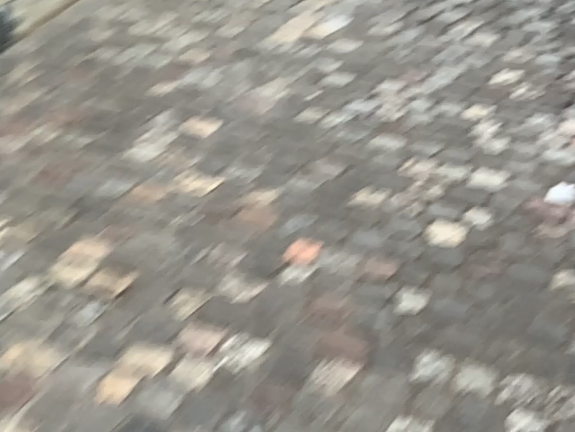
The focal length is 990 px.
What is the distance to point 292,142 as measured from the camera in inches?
111

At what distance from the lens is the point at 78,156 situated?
2.78 meters

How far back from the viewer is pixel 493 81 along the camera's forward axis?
3.17 metres

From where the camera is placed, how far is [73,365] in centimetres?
203

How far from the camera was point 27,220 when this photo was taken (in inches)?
98.1

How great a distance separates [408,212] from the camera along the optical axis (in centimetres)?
252

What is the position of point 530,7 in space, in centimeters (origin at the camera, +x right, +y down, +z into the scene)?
(91, -78, 373)

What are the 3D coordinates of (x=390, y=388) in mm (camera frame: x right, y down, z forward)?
(206, 346, 1965)

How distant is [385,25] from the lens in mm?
3581

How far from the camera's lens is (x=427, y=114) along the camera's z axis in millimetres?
2978

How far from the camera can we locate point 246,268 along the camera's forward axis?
91.3 inches

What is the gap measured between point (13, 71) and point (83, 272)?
1.25 meters

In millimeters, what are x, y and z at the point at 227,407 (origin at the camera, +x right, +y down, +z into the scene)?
(-118, 377, 1928)
